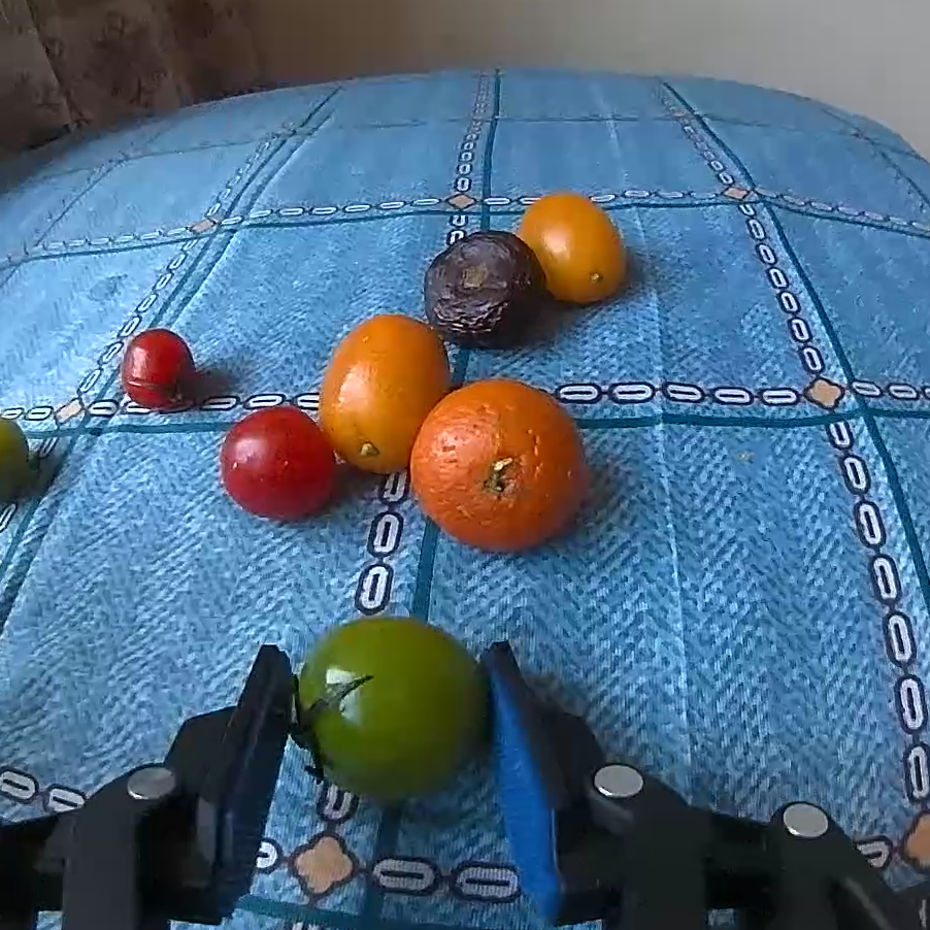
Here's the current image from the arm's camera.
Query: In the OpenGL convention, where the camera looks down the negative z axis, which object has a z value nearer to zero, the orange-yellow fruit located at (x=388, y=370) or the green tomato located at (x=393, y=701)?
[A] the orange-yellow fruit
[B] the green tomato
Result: B
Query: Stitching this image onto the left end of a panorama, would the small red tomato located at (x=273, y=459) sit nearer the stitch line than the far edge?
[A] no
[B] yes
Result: A
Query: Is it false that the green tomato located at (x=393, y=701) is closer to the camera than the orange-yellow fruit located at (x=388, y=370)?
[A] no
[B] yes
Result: A
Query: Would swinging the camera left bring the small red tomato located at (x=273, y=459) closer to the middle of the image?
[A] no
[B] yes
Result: B
